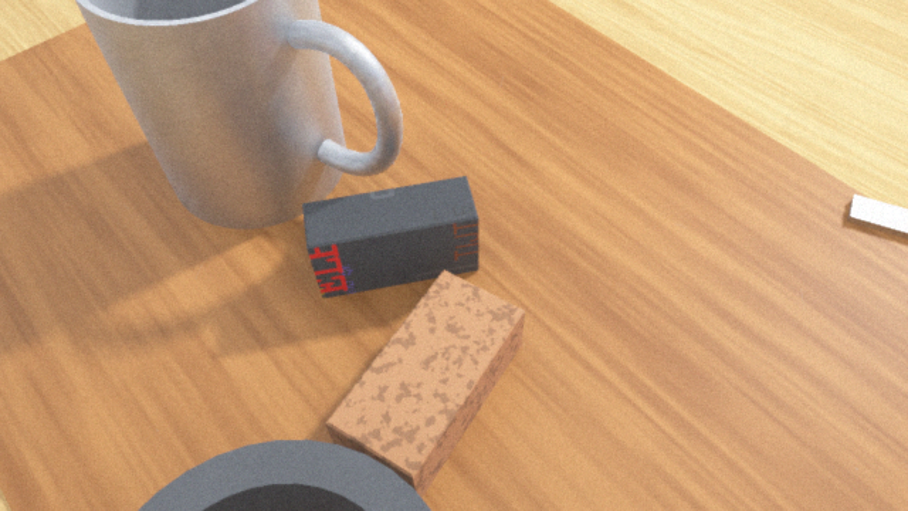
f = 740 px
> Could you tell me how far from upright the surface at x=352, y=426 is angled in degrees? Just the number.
89
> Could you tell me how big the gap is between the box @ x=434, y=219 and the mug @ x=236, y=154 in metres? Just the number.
0.01
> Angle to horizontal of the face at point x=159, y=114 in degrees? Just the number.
90
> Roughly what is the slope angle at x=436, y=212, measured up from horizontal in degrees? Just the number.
0
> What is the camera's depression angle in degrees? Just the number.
54
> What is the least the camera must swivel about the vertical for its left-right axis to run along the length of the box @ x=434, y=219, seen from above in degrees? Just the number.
11
